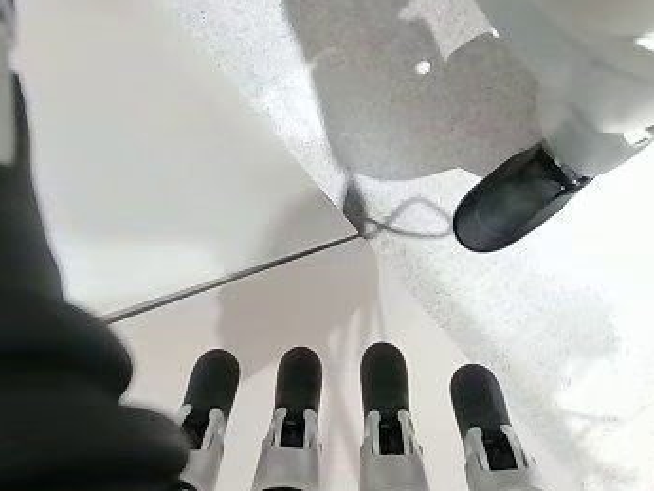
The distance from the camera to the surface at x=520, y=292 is 24.2 inches.
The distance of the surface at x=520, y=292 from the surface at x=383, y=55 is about 10.8 inches.
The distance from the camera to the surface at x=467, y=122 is 22.3 inches.
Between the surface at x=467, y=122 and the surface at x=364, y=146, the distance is 3.9 inches.
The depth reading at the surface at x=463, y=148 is 22.6 inches.
